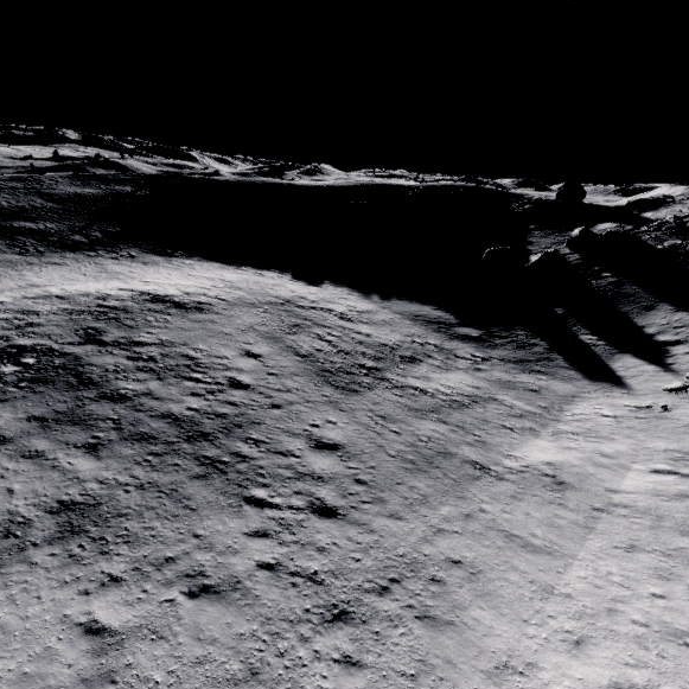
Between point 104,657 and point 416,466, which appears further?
point 416,466

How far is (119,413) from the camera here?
1524 centimetres

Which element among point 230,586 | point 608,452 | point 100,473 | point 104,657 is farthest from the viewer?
point 608,452

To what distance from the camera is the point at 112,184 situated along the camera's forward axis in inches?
2178

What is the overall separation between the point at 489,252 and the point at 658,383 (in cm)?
2019

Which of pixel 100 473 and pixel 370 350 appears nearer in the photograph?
pixel 100 473

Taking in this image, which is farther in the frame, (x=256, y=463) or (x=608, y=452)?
(x=608, y=452)

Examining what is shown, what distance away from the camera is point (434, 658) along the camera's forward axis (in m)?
8.68

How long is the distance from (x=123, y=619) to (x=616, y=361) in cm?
2630

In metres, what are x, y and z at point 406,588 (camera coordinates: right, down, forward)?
(1.65, 6.56, 10.18)

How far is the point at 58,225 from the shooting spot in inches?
1583

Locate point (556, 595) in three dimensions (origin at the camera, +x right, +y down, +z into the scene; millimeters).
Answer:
(5769, 6856, 10395)

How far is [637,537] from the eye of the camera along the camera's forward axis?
39.7ft

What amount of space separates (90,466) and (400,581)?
35.0ft

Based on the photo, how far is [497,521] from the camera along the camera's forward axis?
12638mm

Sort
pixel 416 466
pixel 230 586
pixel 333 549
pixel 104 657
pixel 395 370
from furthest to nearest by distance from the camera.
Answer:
pixel 395 370, pixel 416 466, pixel 333 549, pixel 230 586, pixel 104 657

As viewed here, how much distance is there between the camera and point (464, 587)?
10382 mm

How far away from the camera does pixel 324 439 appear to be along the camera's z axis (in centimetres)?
1540

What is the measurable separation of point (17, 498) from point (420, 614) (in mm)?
12096

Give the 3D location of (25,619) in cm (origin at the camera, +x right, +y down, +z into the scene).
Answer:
(-720, 622, 844)

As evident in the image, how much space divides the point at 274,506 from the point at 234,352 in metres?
10.4

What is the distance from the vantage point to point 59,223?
134 ft

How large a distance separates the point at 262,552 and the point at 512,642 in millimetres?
6671
